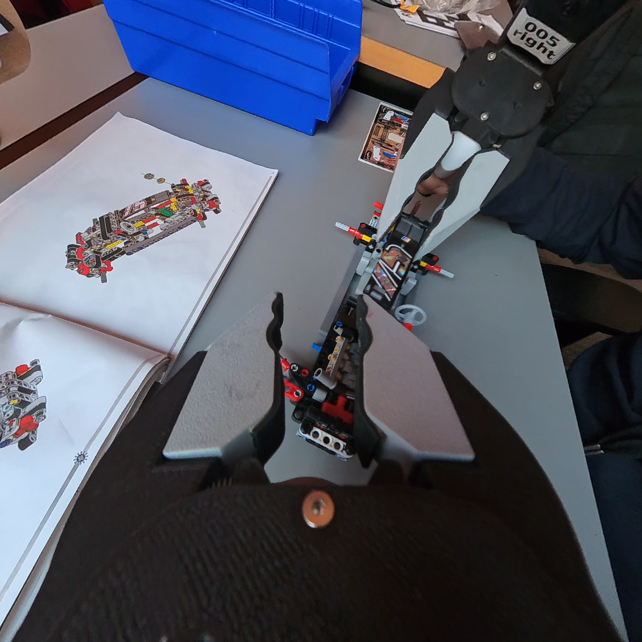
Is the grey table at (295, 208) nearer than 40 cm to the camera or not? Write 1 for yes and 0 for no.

1

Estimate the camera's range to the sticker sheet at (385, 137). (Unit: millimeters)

About 427 mm from the camera.

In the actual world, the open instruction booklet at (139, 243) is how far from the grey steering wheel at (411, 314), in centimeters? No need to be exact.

They're about 24 cm apart.

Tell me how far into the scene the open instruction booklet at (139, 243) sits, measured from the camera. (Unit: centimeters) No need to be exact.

Around 24 cm.

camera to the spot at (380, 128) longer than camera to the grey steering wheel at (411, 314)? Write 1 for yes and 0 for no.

1

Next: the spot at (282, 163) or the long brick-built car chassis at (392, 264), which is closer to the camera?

The long brick-built car chassis at (392, 264) is closest.

